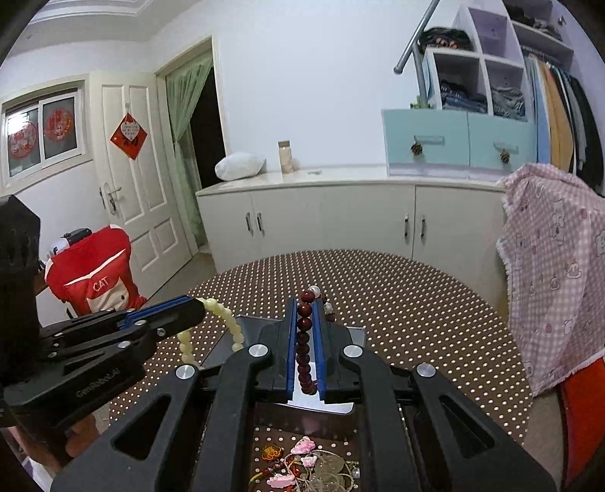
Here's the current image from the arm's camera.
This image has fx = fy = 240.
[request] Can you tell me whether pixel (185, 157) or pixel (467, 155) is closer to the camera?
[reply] Pretty sure it's pixel (467, 155).
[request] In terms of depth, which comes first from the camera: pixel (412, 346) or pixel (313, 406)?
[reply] Pixel (313, 406), it seems.
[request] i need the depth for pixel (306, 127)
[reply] The depth is 1.30 m.
